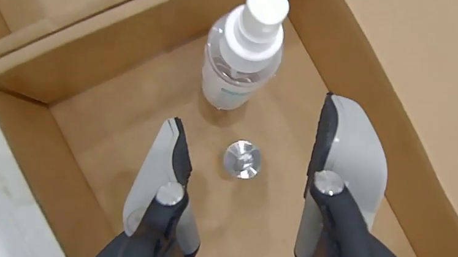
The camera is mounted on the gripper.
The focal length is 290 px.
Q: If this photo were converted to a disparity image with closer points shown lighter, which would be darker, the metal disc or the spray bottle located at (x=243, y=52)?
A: The metal disc
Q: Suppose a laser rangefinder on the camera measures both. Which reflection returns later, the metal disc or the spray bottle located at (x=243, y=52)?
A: The metal disc
